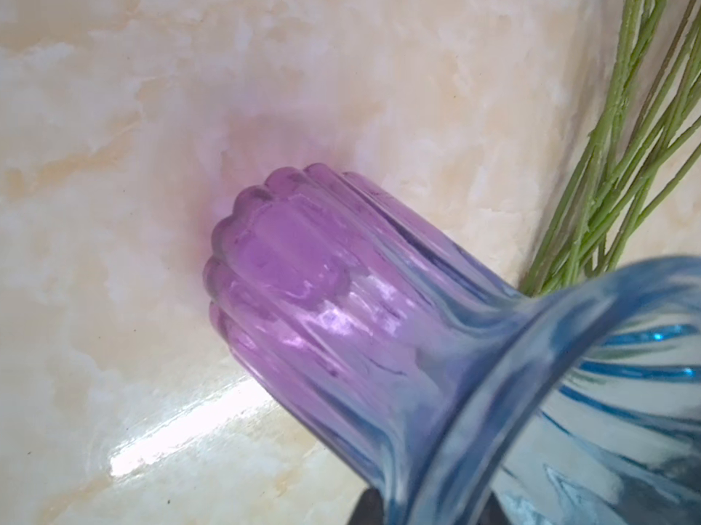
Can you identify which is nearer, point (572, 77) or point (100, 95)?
point (100, 95)

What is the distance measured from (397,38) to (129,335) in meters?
0.201

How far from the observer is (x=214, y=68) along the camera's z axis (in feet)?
0.800

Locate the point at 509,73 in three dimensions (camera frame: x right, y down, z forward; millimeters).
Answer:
(104, -115, 300)

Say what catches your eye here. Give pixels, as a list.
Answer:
- vase [334,314]

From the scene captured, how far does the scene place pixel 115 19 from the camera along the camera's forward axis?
0.743 ft

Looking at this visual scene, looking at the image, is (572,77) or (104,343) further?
(572,77)

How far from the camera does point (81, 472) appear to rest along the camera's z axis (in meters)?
0.268

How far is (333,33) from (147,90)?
0.094 metres

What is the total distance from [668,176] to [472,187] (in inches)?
8.00

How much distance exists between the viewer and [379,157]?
0.283 metres

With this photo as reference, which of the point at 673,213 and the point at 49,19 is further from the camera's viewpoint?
the point at 673,213

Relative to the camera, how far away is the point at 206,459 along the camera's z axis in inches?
11.36

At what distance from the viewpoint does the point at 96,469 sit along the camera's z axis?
0.884ft

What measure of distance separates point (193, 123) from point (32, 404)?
0.463 ft

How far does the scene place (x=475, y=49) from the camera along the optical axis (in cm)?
28.8

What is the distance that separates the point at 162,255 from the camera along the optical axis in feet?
0.840

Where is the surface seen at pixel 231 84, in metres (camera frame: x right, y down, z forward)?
(-0.056, -0.082, 0.248)
